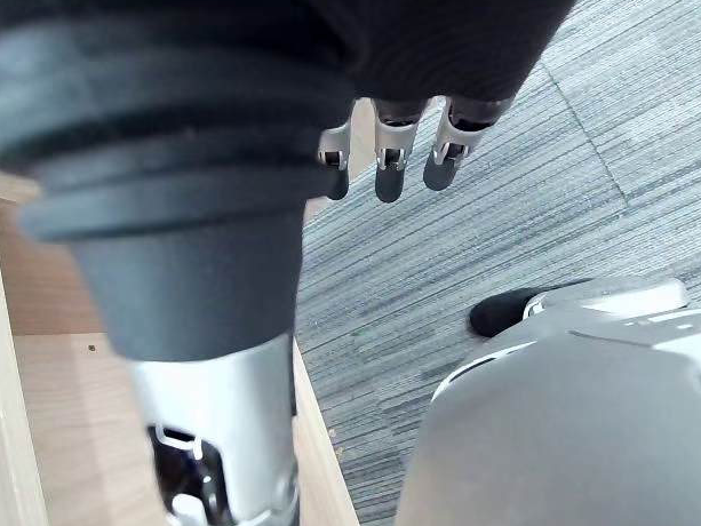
* **camera range to the point at (463, 351):** 22.9 inches
* **depth of the point at (319, 473):** 23.2 inches
* **direct distance the point at (456, 124)–the point at (319, 473):** 24.9 inches
* **closer to camera (the point at (539, 513) vs the point at (350, 483)):** the point at (539, 513)
* **viewer distance to the point at (304, 420):** 24.5 inches
